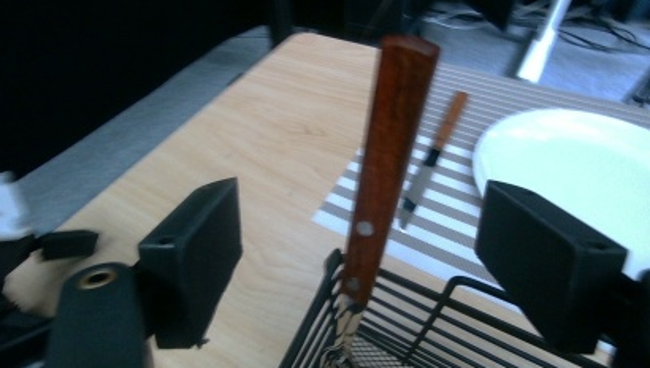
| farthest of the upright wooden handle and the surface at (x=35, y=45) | The surface at (x=35, y=45). |
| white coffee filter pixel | No white coffee filter visible. |
